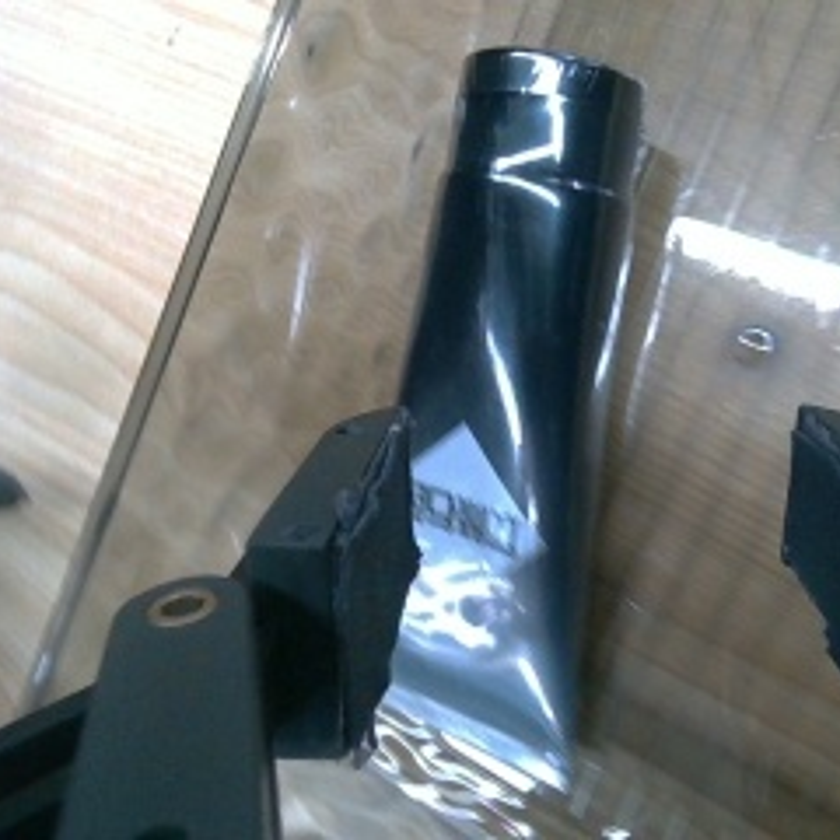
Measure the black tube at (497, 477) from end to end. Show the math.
True span ~ 14.1 cm
Opposite edges: (467, 740), (546, 55)
Span in the image = sqrt((546 - 467)**2 + (740 - 55)**2) = 690 px
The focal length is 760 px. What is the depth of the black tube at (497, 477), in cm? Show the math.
Distance from the camera = focal length * true span / span in the image = 760 * 14.1 / 690 = 15.5 cm
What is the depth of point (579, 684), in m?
0.160
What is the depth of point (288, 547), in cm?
6.9
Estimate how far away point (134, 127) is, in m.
0.223
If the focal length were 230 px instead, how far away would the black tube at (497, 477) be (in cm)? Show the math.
Distance from the camera = focal length * true span / span in the image = 230 * 14.1 / 690 = 4.7 cm
